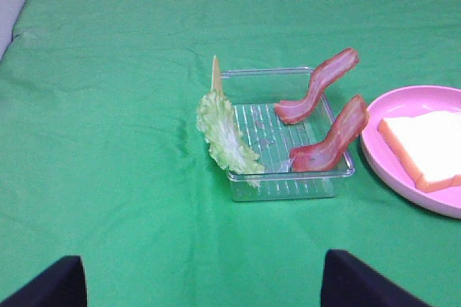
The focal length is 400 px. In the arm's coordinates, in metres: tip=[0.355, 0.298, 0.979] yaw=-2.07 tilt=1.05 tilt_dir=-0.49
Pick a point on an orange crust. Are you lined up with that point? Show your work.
Orange crust: at (425, 185)
Where the gripper would land if it went straight down: below the image
Gap right in the image ≈ 0.252 m
Gap up in the image ≈ 0.219 m
Image right, in the arm's axes = (cos(yaw), sin(yaw)) = (cos(-2.07), sin(-2.07)) = (-0.479, -0.878)
Image up, in the arm's axes = (-sin(yaw), cos(yaw)) = (0.878, -0.479)
Move = gap right × image right + gap up × image up = 0.252 × (-0.479, -0.878) + 0.219 × (0.878, -0.479) = (0.072, -0.326) m
Goal = tip + move = (0.355, 0.298) + (0.072, -0.326) = (0.427, -0.028) m
Distance to move = √(0.072² + (-0.326)²) = 0.334 m
Lined up (within 0.02 m)? 0.334 ≥ 0.02, so no
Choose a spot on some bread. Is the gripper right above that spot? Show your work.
Bread: at (424, 141)
Where the gripper would land if it went straight down: below the image
Gap right in the image ≈ 0.267 m
Gap up in the image ≈ 0.280 m
Image right, in the arm's axes = (cos(yaw), sin(yaw)) = (cos(-2.07), sin(-2.07)) = (-0.479, -0.878)
Image up, in the arm's axes = (-sin(yaw), cos(yaw)) = (0.878, -0.479)
Move = gap right × image right + gap up × image up = 0.267 × (-0.479, -0.878) + 0.280 × (0.878, -0.479) = (0.118, -0.369) m
Goal = tip + move = (0.355, 0.298) + (0.118, -0.369) = (0.473, -0.071) m
Distance to move = √(0.118² + (-0.369)²) = 0.387 m
Lined up (within 0.02 m)? 0.387 ≥ 0.02, so no
